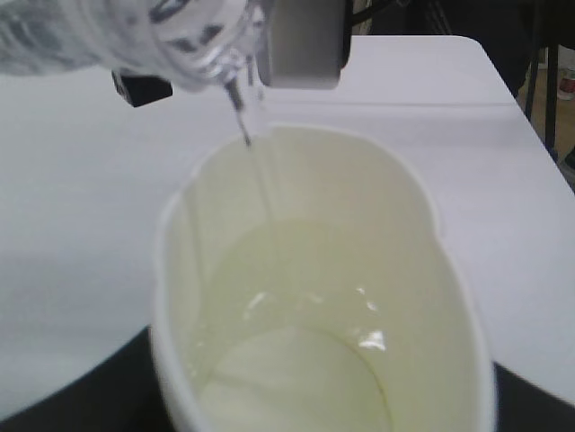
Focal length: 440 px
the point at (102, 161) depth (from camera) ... 365mm
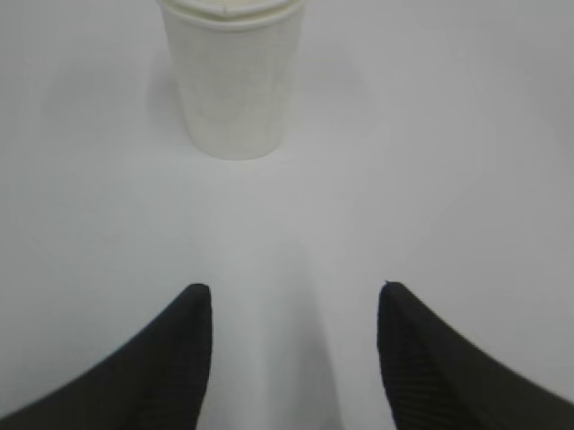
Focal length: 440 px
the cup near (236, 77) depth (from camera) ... 187mm
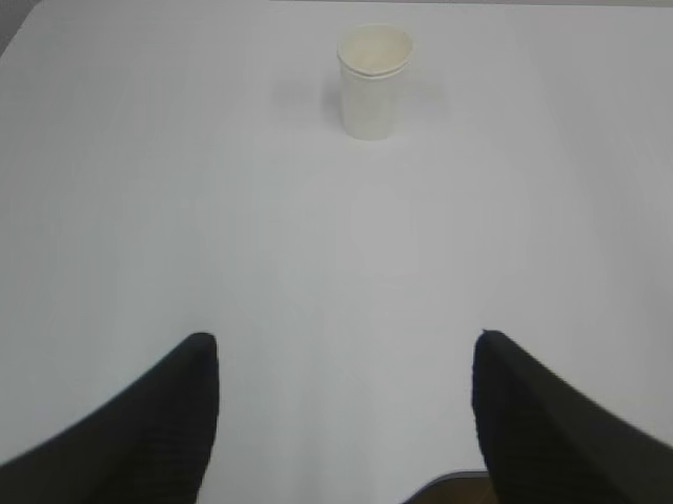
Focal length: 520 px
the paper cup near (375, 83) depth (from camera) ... 451mm
